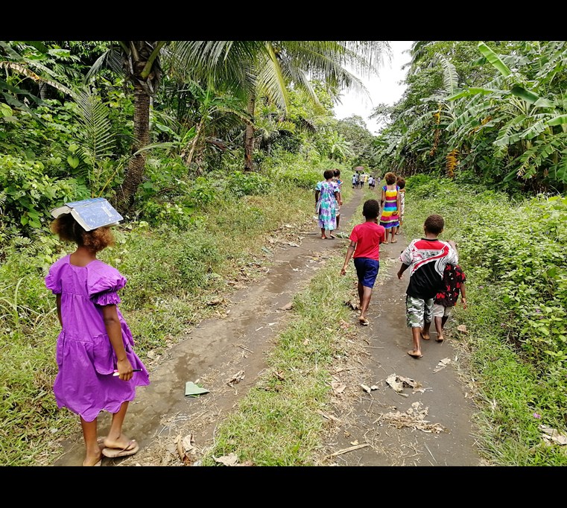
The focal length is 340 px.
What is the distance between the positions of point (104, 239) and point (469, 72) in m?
15.9

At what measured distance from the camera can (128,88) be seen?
30.2 ft

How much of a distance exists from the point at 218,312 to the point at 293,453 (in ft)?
8.27

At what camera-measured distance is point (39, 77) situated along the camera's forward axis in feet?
19.2

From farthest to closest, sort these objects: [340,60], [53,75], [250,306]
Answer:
1. [340,60]
2. [53,75]
3. [250,306]

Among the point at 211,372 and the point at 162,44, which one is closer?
the point at 211,372

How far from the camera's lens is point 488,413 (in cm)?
281

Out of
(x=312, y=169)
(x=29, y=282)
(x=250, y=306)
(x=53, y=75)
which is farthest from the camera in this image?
(x=312, y=169)

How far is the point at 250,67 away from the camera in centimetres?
756

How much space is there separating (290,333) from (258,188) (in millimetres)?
7529

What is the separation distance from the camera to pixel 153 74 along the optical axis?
6.12 m

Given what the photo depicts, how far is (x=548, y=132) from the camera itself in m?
7.90

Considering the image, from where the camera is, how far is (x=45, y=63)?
7.59m

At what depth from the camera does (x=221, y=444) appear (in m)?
2.46

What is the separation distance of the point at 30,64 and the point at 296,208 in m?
7.01

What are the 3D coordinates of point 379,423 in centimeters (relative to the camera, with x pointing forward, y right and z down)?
(278, 79, 140)

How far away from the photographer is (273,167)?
14844 mm

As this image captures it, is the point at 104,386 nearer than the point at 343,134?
Yes

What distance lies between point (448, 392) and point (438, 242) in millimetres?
1536

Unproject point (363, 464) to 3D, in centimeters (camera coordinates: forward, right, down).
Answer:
(240, 57, 150)

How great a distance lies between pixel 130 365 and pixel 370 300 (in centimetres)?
370

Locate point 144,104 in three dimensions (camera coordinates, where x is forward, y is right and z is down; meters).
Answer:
(6.20, -2.57, -2.75)
